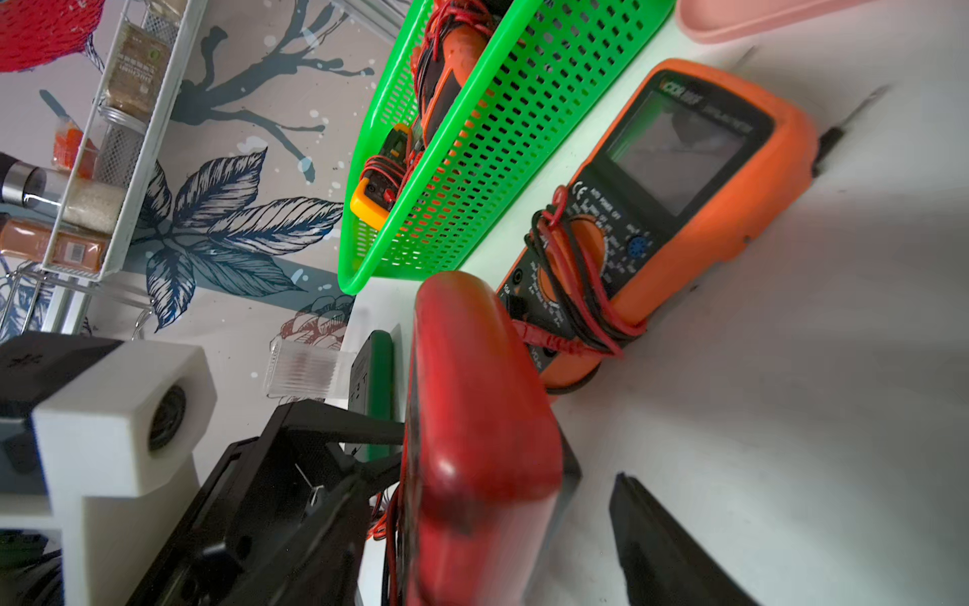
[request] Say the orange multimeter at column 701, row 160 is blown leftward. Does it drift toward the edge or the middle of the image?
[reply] the middle
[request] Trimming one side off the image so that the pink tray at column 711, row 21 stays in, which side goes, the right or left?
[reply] left
